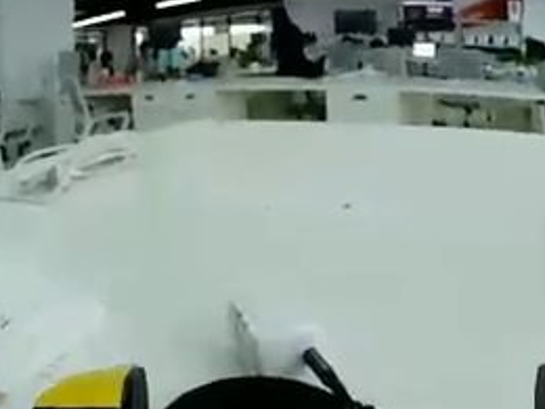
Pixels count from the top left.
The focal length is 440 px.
As the crow flies, the surface at (336, 221) to the surface at (382, 235) is 0.06 m.
Between the surface at (382, 235) and the surface at (19, 116), the one that lies farther from the camera is the surface at (19, 116).
Out of the surface at (32, 101) and the surface at (336, 221), the one further from the camera is the surface at (32, 101).
The distance between the camera and the surface at (19, 133) comes out to 4.00 m.
The camera is separated from the surface at (19, 122) by 4.05 m.
distance from the surface at (179, 235) to the surface at (19, 122) is roughly 4.52 m
The depth of the surface at (179, 235) is 0.43 m.
